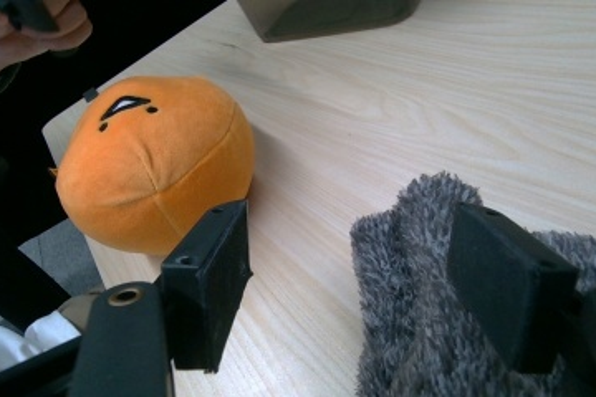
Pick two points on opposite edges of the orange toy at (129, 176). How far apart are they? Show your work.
True span ≈ 11.7 cm
Endpoints: (72, 219), (232, 101)
Span in the image = sqrt((232 - 72)^2 + (219 - 101)^2) = 199 px
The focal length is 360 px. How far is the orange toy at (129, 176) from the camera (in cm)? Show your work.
Distance from the camera = focal length * true span / span in the image = 360 * 11.7 / 199 = 21.2 cm
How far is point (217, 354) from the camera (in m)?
0.075
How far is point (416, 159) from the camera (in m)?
0.234
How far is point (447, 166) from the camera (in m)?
0.222
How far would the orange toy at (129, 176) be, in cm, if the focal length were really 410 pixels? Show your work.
Distance from the camera = focal length * true span / span in the image = 410 * 11.7 / 199 = 24.1 cm
